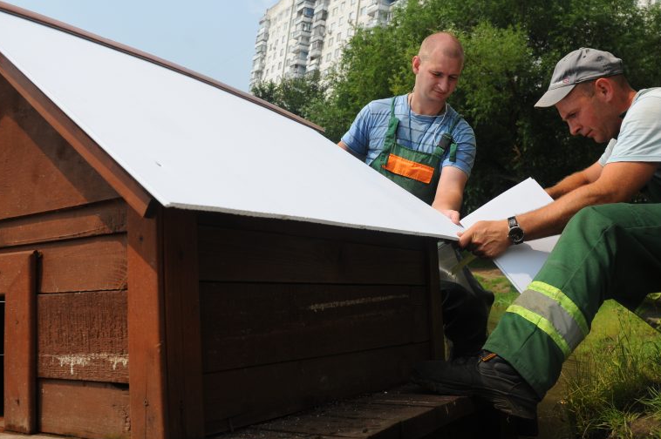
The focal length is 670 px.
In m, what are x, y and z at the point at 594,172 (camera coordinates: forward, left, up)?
(3.76, -1.48, 0.27)

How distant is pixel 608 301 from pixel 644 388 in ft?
22.6

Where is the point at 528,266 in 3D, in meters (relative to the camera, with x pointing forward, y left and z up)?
(3.02, -0.89, -0.21)

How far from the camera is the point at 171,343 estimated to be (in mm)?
1949

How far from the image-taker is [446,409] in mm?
2556

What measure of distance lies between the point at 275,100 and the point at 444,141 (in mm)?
46647

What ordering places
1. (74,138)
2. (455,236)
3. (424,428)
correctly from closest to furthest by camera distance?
(74,138)
(424,428)
(455,236)

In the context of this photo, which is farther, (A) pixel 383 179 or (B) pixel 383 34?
(B) pixel 383 34

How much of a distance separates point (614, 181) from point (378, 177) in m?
1.26

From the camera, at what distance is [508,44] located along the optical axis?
20.9 meters

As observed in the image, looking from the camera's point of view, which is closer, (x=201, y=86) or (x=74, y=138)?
(x=74, y=138)

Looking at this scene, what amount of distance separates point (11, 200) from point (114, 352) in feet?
2.79

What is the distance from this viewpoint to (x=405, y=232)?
106 inches

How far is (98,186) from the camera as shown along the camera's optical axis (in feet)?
7.18

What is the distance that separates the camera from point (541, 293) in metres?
2.50

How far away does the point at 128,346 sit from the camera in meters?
2.02

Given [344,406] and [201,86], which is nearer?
[344,406]

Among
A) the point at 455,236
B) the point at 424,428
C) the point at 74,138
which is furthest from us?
the point at 455,236

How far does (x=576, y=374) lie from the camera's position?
3.70 m

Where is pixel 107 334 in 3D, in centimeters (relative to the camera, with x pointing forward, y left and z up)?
(214, 71, -37)

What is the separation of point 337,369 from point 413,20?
23.9 m

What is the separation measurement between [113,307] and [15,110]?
101 cm

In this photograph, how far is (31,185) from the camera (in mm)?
2458
